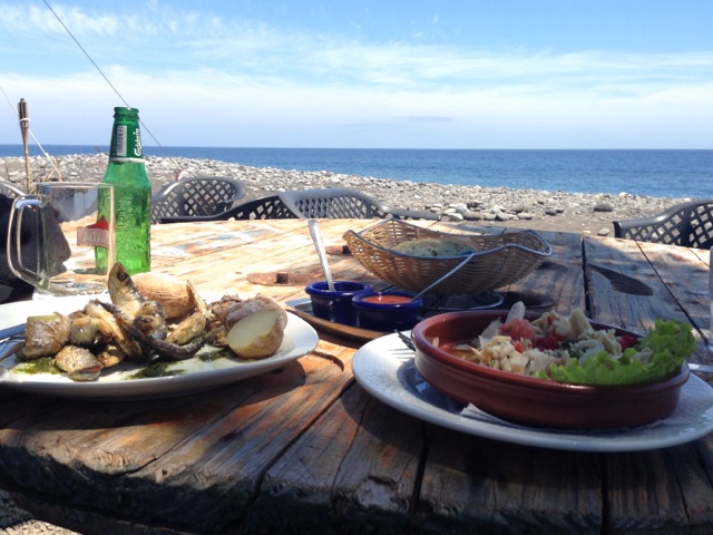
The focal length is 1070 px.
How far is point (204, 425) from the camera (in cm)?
96.1
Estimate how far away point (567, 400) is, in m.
0.893
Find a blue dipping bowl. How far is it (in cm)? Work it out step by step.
Location: (387, 312)
Endpoints: (357, 310), (418, 312)
Apparent size = sqrt((418 - 357)^2 + (312 - 310)^2) = 61 px
Physical size ≈ 6.7 cm
Depth = focal length * physical size / apparent size = 1070 * 6.7 / 61 = 117.5 cm
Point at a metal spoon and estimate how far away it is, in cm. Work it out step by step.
Location: (321, 252)
Endpoints: (311, 220), (332, 291)
Apparent size = sqrt((332 - 311)^2 + (291 - 220)^2) = 74 px
Physical size ≈ 9.5 cm
Depth = focal length * physical size / apparent size = 1070 * 9.5 / 74 = 137.4 cm
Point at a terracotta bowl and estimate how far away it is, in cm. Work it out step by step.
Location: (536, 390)
Endpoints: (416, 352), (667, 415)
Apparent size = sqrt((667 - 416)^2 + (415 - 352)^2) = 259 px
Physical size ≈ 22.0 cm
Depth = focal length * physical size / apparent size = 1070 * 22.0 / 259 = 90.9 cm
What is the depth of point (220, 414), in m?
0.984
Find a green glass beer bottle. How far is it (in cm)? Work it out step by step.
Location: (128, 192)
Endpoints: (124, 109), (135, 272)
Apparent size = sqrt((135 - 124)^2 + (272 - 109)^2) = 163 px
Physical size ≈ 20.3 cm
Depth = focal length * physical size / apparent size = 1070 * 20.3 / 163 = 133.3 cm
